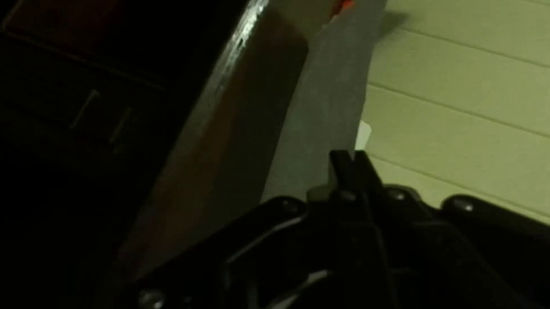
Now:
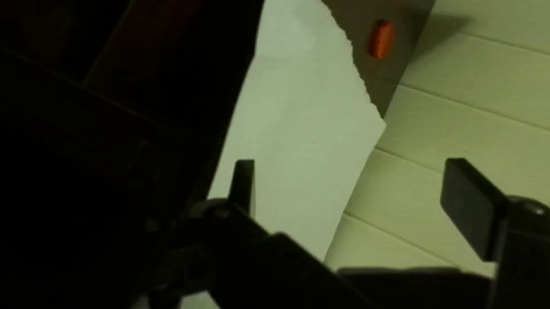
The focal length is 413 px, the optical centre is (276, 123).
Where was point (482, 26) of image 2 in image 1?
[418, 22]
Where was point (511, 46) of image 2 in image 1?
[445, 41]
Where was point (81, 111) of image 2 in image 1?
[0, 65]
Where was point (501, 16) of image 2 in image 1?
[435, 13]
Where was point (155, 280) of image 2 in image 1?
on the gripper
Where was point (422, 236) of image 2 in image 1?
hidden
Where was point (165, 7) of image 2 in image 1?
out of view
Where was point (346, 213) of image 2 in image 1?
hidden
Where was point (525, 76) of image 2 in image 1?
[460, 69]
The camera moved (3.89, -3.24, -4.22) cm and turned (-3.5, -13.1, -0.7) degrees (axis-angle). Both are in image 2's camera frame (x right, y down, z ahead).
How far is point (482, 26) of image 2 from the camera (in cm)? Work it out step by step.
Same point in image 1: (418, 22)
Lens distortion: small
Corrected for the turn = (418, 22) rotated by (3.5, 13.1, 0.7) degrees = (540, -16)
Shift in x = 540 - 482 = 58 px
Pixels from centre = 540 - 276 = 264 px
Depth = (focal length · move right - pixels from centre · move ahead) / shift = (413 · 3.89 - 264 · (-4.22)) / 58 = (1606.57 - (-1114.08)) / 58 = 2720.65 / 58 = 46.9 cm
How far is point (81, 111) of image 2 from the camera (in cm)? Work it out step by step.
Same point in image 1: (0, 65)
Lens distortion: small
Corrected for the turn = (0, 65) rotated by (3.5, 13.1, 0.7) degrees = (119, 44)
Shift in y = 44 - 111 = -67 px
Pixels from centre = 44 - 123 = -79 px
Depth = (focal length · move down - pixels from centre · move ahead) / shift = (413 · (-3.24) - (-79) · (-4.22)) / (-67) = (-1338.12 - 333.38) / (-67) = -1671.5 / (-67) = 24.9 cm
